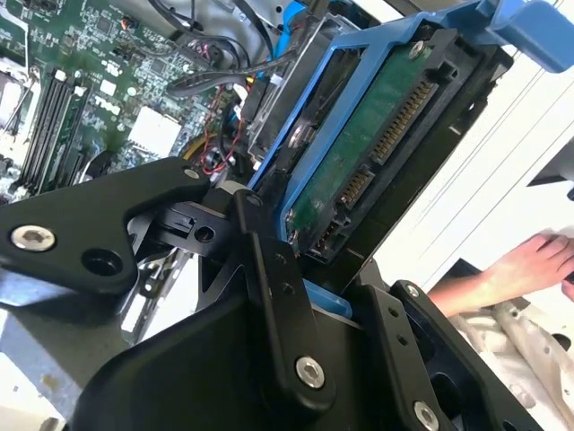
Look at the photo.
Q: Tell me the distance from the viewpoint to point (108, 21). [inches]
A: approximately 13.4in
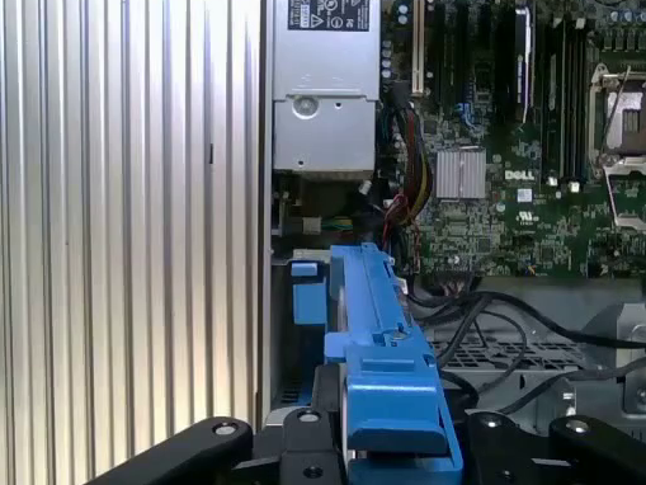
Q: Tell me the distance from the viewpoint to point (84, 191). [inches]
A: approximately 18.7in
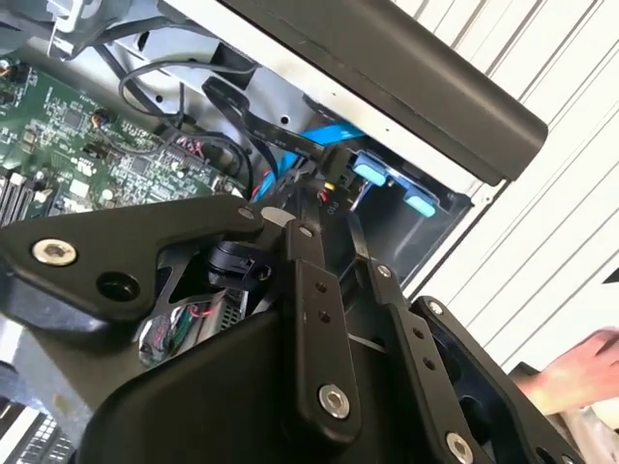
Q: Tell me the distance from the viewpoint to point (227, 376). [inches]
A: approximately 2.7in
